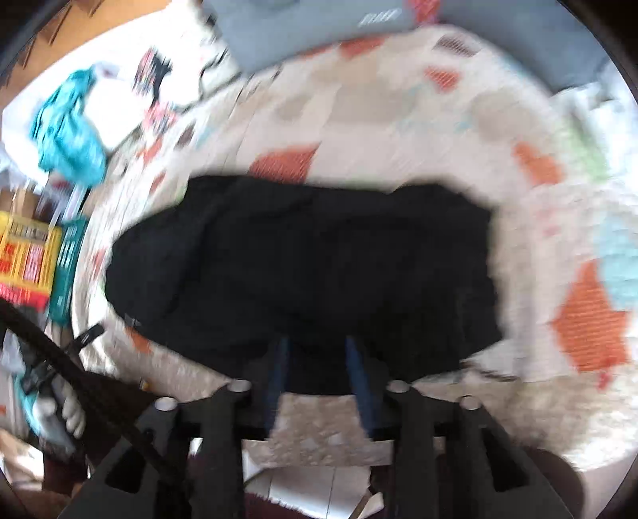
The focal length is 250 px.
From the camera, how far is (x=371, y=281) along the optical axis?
0.500ft

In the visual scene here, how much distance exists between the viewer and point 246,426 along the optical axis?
0.203 ft

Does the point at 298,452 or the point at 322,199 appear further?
the point at 322,199

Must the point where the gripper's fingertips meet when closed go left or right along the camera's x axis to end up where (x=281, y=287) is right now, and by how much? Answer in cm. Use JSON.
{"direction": "left", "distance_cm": 2.6}

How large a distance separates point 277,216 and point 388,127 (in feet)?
0.438

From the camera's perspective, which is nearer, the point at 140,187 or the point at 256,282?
the point at 256,282

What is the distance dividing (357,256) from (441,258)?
56mm

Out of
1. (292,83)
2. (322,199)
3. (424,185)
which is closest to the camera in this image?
(424,185)

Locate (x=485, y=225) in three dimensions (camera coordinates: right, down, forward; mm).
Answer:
(113, -33, 132)

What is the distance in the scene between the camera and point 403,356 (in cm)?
13.4

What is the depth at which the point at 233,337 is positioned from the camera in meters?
0.179

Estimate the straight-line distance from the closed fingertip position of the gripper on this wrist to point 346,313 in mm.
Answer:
33

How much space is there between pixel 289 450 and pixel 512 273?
194 millimetres

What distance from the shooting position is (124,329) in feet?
0.993

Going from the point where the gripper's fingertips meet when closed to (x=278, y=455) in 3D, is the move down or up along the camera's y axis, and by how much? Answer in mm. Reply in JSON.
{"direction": "down", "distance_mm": 101}

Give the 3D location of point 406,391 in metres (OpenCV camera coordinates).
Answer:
(0.030, 0.039, 0.071)

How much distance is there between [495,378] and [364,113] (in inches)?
10.15

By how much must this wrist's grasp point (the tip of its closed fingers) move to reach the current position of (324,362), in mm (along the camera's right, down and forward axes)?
(5, 21, 23)

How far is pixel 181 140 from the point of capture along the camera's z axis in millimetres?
428

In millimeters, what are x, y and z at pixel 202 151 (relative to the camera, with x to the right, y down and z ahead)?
(-190, -208, 344)

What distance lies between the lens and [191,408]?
0.067 meters

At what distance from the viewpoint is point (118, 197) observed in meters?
0.494

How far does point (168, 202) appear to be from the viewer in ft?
1.116

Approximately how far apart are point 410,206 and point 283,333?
12.6 centimetres

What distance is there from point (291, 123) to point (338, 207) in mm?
151

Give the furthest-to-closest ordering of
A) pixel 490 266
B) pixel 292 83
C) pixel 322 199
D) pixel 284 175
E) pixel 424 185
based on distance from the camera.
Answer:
pixel 292 83 > pixel 284 175 > pixel 322 199 > pixel 424 185 > pixel 490 266

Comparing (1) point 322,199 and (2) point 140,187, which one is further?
(2) point 140,187
